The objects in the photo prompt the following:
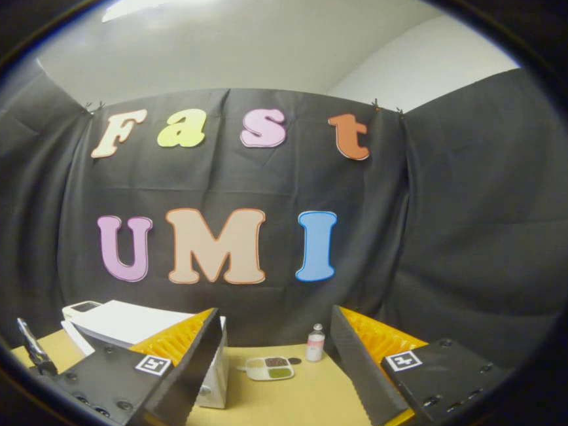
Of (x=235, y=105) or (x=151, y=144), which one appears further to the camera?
(x=235, y=105)

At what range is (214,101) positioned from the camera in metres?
0.84

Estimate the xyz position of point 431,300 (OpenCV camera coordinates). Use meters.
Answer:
(0.613, 0.393, 0.631)

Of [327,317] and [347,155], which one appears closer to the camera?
[327,317]

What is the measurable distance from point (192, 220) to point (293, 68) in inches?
81.31

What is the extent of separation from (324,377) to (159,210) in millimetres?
943

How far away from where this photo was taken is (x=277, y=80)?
6.334 ft

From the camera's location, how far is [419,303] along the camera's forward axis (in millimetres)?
682

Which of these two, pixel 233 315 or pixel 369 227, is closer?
pixel 233 315

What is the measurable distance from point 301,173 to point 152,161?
641 mm

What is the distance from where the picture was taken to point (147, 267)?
0.67 m

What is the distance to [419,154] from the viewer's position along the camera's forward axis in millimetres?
851

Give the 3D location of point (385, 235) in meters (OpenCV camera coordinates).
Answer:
(0.466, 0.114, 0.883)

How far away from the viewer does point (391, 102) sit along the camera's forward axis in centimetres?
111.6

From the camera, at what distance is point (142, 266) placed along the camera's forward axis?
66.5 cm

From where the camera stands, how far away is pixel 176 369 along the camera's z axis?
0.06 m

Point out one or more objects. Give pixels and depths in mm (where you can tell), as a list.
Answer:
- microwave (142, 329): 376 mm
- bench (279, 408)

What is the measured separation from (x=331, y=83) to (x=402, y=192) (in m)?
1.88
